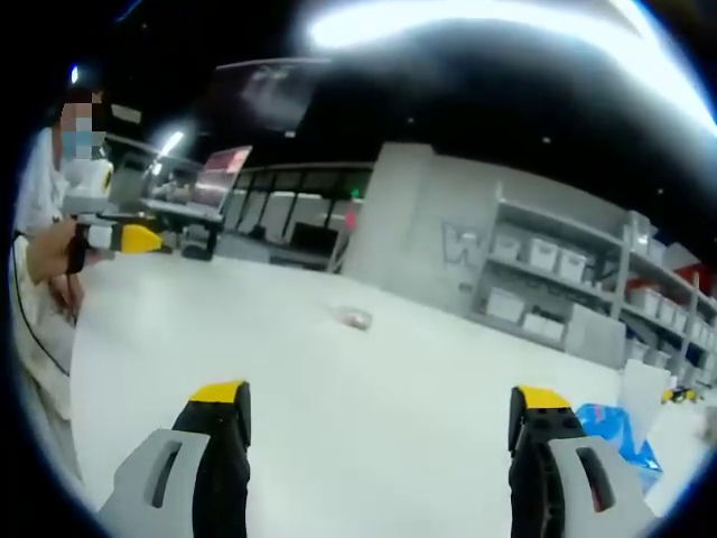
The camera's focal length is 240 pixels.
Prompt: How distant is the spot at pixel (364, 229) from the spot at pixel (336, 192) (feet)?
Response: 4.4 ft.

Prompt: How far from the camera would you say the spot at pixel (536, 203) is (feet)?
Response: 8.0 ft.

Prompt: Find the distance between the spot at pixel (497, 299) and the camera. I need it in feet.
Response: 7.2 ft.

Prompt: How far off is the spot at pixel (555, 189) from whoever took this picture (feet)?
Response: 7.6 ft.

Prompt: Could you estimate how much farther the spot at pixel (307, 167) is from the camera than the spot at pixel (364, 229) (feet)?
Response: 3.6 ft.

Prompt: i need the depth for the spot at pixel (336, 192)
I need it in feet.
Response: 13.1 ft.

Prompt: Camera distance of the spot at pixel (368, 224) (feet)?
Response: 10.2 ft.

